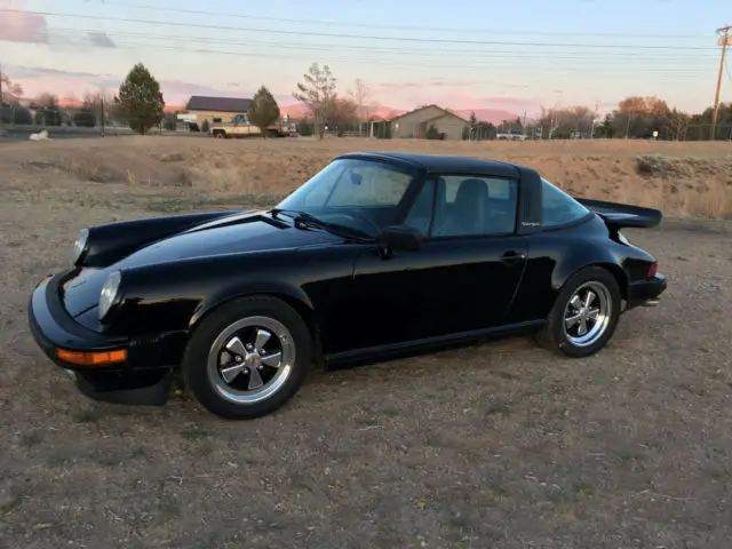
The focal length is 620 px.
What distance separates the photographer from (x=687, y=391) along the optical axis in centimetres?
405

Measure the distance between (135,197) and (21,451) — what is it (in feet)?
32.1

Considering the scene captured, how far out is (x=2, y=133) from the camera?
118ft

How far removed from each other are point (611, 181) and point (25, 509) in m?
30.4

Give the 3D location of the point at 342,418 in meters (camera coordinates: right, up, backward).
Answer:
(-0.13, -0.80, -3.46)

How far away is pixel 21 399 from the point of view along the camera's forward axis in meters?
3.45

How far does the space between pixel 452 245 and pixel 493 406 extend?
1.01m

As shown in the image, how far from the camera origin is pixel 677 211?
1672cm

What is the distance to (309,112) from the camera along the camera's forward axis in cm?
6153

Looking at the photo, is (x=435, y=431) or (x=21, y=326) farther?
(x=21, y=326)

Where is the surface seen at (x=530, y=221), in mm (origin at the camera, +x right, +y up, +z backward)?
(1124, 364, -4254)

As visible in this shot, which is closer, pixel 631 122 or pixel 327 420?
pixel 327 420

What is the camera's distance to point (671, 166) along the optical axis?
1232 inches

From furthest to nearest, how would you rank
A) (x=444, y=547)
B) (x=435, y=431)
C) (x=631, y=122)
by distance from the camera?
(x=631, y=122) → (x=435, y=431) → (x=444, y=547)

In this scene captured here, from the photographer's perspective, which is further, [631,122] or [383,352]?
[631,122]

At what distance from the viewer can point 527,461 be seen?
10.2 ft

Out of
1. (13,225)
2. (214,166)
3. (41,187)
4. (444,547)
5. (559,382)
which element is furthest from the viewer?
(214,166)

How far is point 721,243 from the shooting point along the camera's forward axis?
9859 millimetres

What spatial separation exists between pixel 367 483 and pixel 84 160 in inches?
747

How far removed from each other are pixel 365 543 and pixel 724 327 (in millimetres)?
4347

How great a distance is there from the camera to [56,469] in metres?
2.83

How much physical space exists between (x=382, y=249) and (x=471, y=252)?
0.65 meters

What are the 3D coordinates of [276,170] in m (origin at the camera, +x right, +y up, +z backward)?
(-3.57, 4.12, -24.72)
